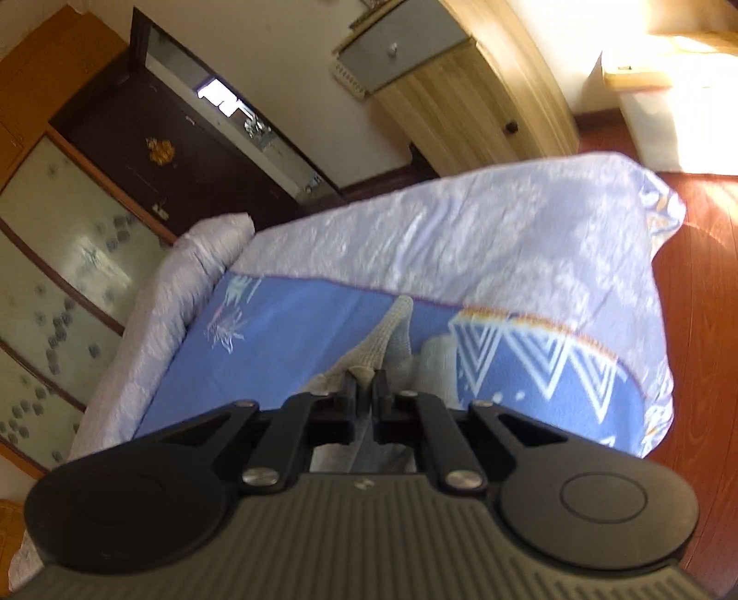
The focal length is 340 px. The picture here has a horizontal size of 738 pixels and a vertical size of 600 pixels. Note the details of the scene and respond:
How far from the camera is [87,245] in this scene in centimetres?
158.8

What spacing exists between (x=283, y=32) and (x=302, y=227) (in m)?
1.13

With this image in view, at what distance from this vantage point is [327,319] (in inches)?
14.70

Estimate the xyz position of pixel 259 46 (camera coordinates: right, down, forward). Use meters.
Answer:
(-0.477, -1.165, 1.247)

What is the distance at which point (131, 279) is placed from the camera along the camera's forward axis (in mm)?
1780

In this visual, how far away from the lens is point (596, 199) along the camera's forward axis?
0.735ft

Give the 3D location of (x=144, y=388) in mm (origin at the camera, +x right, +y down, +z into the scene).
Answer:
(-579, 243, 761)

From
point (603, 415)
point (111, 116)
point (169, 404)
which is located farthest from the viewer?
point (111, 116)

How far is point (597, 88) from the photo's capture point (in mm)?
768

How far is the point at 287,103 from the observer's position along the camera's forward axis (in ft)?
5.08

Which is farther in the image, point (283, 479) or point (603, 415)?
point (603, 415)

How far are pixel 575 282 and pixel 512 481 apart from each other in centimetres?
19.3

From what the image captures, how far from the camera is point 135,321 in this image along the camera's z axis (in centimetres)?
110.9

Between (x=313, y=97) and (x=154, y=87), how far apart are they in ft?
4.98

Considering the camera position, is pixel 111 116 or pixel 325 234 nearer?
pixel 325 234

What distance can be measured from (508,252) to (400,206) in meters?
0.20

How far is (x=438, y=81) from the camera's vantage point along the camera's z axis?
0.72 meters
